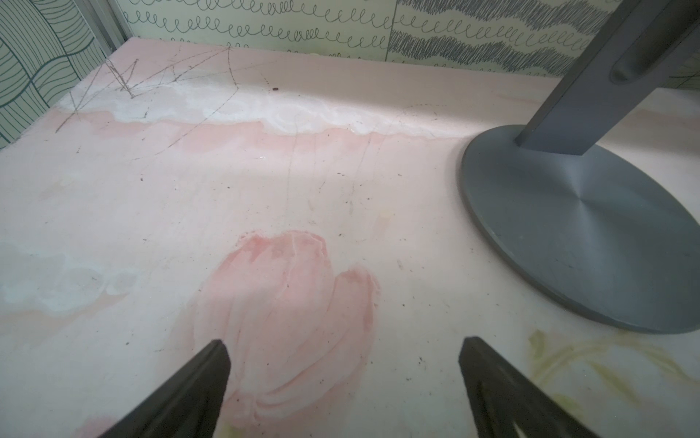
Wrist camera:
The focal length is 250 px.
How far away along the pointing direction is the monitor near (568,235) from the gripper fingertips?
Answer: 9.9 cm in the pointing direction.
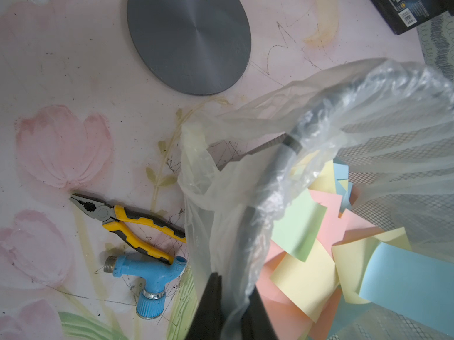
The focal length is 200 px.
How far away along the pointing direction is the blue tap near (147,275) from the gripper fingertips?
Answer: 12.9 cm in the pointing direction.
